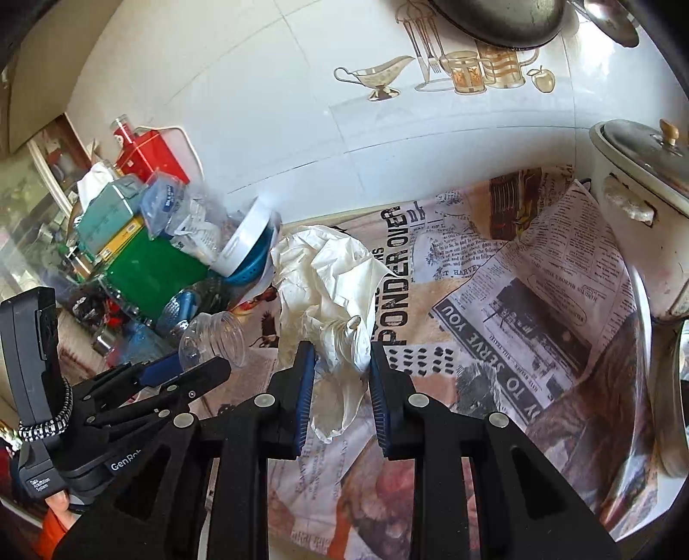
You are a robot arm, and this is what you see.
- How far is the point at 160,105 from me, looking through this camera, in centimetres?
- 39.1 cm
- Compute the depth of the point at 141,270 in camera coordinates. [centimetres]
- 43.2 cm
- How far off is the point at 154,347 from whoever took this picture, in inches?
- 15.0 in
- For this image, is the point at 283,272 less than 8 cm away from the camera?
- No
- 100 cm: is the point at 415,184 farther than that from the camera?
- No
